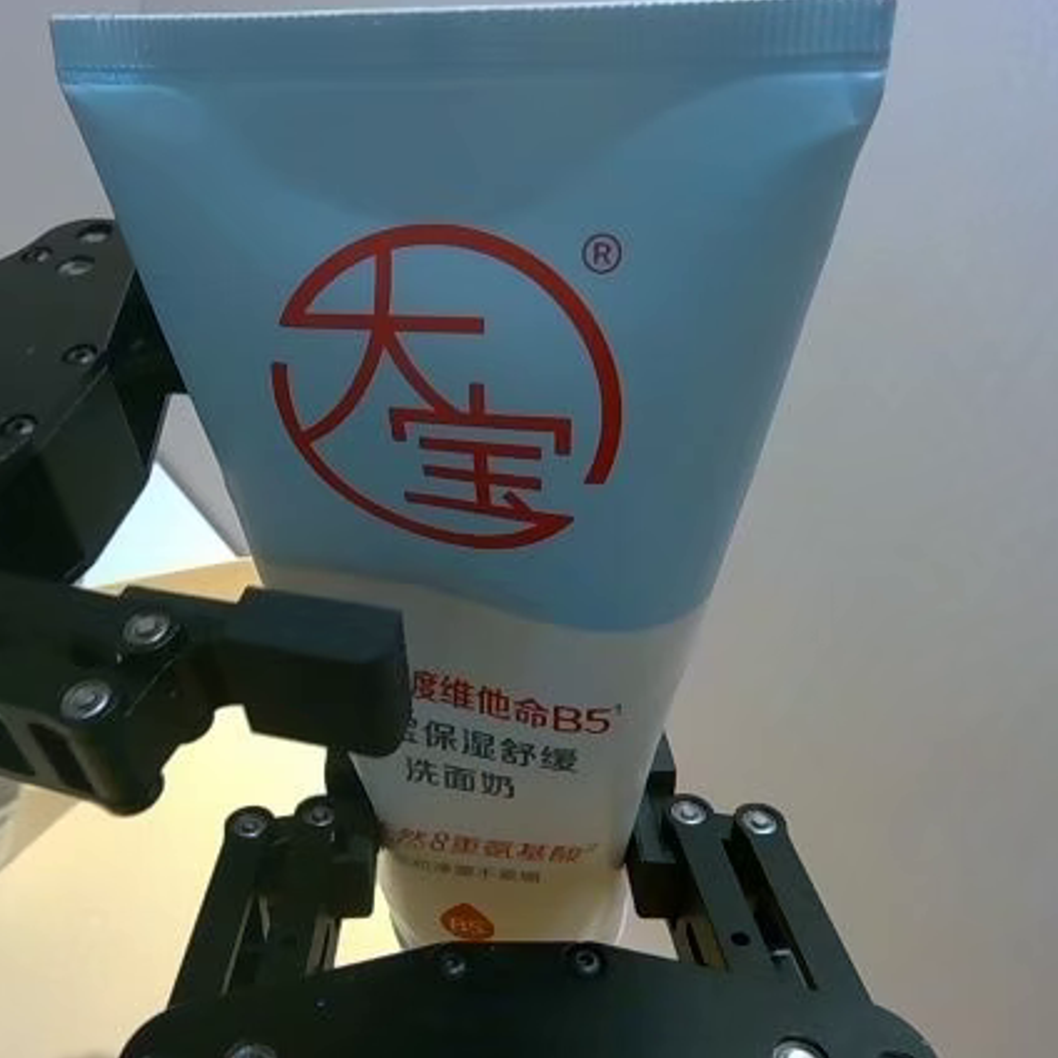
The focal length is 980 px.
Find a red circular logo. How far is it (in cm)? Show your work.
Position in the image: (475, 500)
Endpoints: (299, 283), (598, 482)
Apparent size = √((598 - 299)² + (482 - 283)²) = 359 px
Physical size ≈ 3.8 cm
Depth = focal length · physical size / apparent size = 980 · 3.8 / 359 = 10.4 cm
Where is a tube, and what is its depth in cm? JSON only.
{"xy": [480, 263], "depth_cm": 9.5}
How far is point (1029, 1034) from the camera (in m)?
0.329
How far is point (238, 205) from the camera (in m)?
0.096
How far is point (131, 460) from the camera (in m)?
0.146
